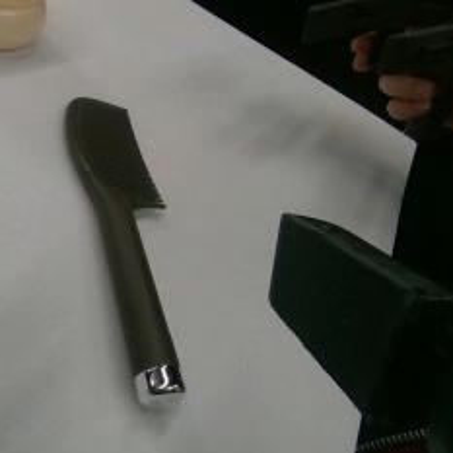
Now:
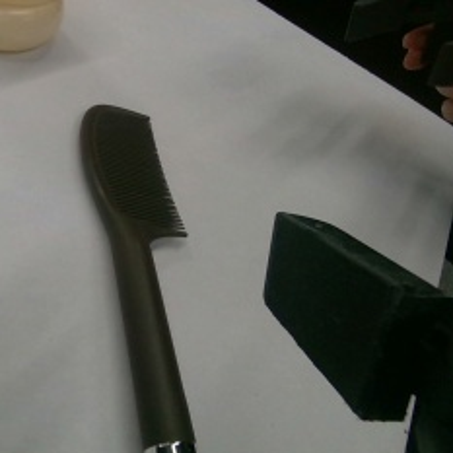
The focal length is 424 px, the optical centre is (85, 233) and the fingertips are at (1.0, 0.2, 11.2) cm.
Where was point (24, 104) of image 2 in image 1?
[12, 95]
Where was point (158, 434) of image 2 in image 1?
[146, 361]
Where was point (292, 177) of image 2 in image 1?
[261, 169]
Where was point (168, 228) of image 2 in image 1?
[149, 201]
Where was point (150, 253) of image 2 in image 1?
[134, 218]
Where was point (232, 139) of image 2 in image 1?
[204, 133]
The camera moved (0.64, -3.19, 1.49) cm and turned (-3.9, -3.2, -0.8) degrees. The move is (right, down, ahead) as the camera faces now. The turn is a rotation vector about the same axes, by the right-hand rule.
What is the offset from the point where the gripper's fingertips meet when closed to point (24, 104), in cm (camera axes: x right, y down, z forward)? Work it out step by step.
Same point in image 1: (12, 95)
Lens distortion: small
Corrected for the turn = (12, 95) rotated by (3.9, 3.2, 0.8) degrees = (37, 63)
Shift in y = 63 - 104 = -41 px
Pixels from centre = 63 - 233 = -170 px
Depth = (focal length * move down - pixels from centre * move ahead) / shift = (424 * (-3.19) - (-170) * 1.49) / (-41) = (-1352.56 - (-253.3)) / (-41) = -1099.26 / (-41) = 26.8 cm
Right of the camera = (x - centre x) * depth / focal length = (24 - 85) * 26.8 / 424 = -3.9 cm
Down from the camera = (y - centre y) * depth / focal length = (104 - 233) * 26.8 / 424 = -8.2 cm
From the fingertips = (right, down, depth) - fingertips = (-3.9, -8.2, 26.8) - (1.0, 0.2, 11.2) = (-4.9, -8.4, 15.6) cm
Is that point where the fingertips would close? no
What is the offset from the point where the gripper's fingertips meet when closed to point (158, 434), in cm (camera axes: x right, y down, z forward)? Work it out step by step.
Same point in image 1: (146, 361)
Lens distortion: small
Corrected for the turn = (146, 361) rotated by (3.9, 3.2, 0.8) degrees = (167, 332)
Shift in y = 332 - 434 = -102 px
Pixels from centre = 332 - 233 = 99 px
Depth = (focal length * move down - pixels from centre * move ahead) / shift = (424 * (-3.19) - 99 * 1.49) / (-102) = (-1352.56 - 147.51) / (-102) = -1500.07 / (-102) = 14.7 cm
Right of the camera = (x - centre x) * depth / focal length = (158 - 85) * 14.7 / 424 = 2.5 cm
Down from the camera = (y - centre y) * depth / focal length = (434 - 233) * 14.7 / 424 = 7.0 cm
From the fingertips = (right, down, depth) - fingertips = (2.5, 7.0, 14.7) - (1.0, 0.2, 11.2) = (1.5, 6.8, 3.5) cm
Is that point where the fingertips would close? no
